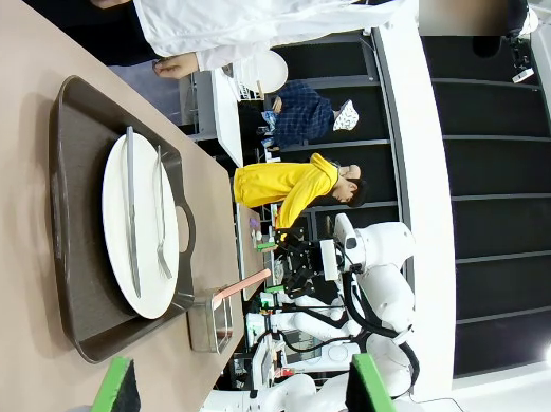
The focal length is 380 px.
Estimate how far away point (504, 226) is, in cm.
401.5
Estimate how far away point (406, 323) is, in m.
0.820
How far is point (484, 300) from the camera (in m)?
4.134
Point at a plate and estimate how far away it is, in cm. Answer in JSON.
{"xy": [139, 225], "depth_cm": 51.4}
